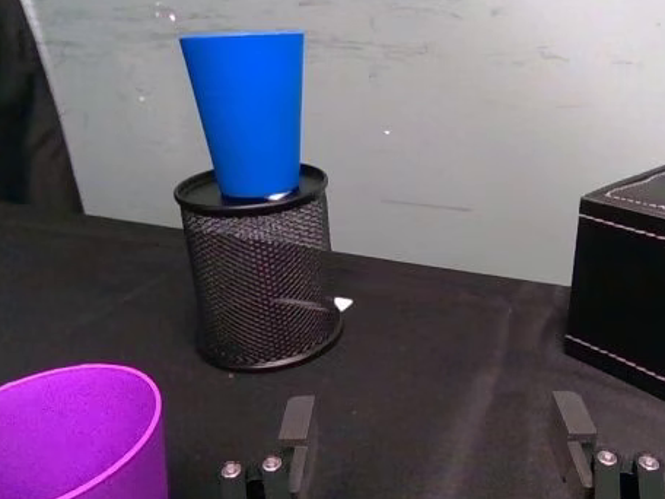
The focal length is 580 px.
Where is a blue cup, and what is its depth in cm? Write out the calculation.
Position in the image: (244, 75)
Edges: (200, 116), (301, 113)
Span in the image = √((301 − 200)² + (116 − 113)²) = 101 px
Real span ≈ 5.1 cm
Depth = focal length × real span ÷ span in the image = 580 × 5.1 ÷ 101 = 29.3 cm
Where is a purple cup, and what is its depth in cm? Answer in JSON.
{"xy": [47, 469], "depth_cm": 18.9}
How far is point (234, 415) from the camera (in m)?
0.288
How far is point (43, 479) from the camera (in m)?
0.188
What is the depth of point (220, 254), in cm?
29.8
